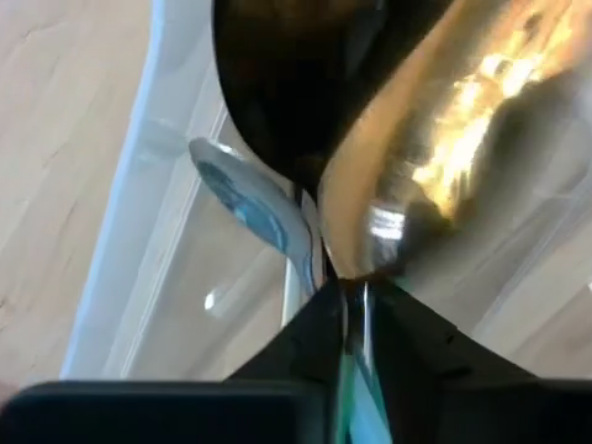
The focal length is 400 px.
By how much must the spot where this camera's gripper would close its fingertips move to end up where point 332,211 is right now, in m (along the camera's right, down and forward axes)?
(-0.006, -0.023, 0.010)

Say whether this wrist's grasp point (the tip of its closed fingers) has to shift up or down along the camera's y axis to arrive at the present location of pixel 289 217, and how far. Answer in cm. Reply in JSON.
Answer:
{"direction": "up", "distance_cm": 2.1}

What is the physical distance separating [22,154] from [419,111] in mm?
116

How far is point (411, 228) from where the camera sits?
129 millimetres

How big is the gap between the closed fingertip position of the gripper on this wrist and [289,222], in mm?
30

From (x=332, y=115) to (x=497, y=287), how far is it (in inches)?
3.57

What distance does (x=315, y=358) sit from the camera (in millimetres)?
64

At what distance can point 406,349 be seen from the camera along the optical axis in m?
0.072

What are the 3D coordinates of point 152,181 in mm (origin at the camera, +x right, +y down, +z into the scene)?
(-43, -12, 123)

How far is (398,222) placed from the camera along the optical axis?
0.127 meters

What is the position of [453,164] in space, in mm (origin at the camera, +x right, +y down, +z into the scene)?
(50, -18, 125)

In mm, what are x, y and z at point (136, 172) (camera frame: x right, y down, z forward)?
(-47, -15, 121)

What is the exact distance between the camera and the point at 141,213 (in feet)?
0.415

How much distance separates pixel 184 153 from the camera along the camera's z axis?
119 mm

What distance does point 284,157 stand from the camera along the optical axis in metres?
0.117

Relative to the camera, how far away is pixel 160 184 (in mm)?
123

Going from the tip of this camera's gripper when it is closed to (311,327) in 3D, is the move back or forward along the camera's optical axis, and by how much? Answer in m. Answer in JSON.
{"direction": "back", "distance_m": 0.033}

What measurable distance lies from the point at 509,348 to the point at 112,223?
0.510ft

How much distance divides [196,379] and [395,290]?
0.311 feet

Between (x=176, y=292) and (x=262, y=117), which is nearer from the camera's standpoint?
(x=262, y=117)

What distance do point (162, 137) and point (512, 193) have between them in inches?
4.45

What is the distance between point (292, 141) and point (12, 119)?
0.078 m

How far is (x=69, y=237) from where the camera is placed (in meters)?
0.129
